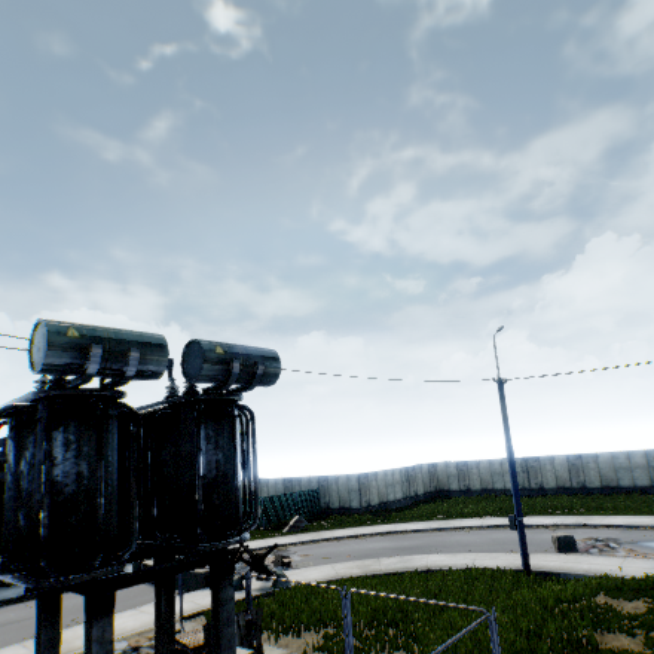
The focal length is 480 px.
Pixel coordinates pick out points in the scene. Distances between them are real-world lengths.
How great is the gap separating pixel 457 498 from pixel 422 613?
3121 cm

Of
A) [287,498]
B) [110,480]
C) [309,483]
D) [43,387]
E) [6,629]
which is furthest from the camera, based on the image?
[309,483]

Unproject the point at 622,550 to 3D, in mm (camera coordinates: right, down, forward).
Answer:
(13459, 10294, 19850)

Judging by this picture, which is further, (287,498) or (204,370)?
(287,498)

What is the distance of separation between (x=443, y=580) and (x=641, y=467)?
90.4 ft

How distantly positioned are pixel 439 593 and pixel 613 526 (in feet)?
50.3

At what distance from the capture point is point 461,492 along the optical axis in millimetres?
45629

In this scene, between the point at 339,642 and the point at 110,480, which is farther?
the point at 339,642

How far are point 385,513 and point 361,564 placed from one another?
15.7m

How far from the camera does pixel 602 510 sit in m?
29.5

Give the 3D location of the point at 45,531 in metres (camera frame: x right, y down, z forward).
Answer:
(-3.92, 2.93, 6.80)

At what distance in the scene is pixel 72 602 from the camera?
21302mm

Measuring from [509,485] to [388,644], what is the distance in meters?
34.3

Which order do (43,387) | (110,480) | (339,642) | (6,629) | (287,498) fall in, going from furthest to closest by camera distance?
(287,498)
(6,629)
(339,642)
(43,387)
(110,480)

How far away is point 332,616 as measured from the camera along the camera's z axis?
584 inches

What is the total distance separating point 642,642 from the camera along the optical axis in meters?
10.2

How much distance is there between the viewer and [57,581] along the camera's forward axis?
22.4ft

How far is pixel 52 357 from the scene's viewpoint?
22.8 feet

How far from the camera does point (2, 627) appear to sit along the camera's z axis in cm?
1863

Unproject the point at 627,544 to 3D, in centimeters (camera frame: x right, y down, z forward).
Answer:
(1436, 1049, 2077)

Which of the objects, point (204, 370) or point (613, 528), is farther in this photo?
point (613, 528)

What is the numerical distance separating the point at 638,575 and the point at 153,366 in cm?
1797

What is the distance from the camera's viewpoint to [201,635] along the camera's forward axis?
1242cm
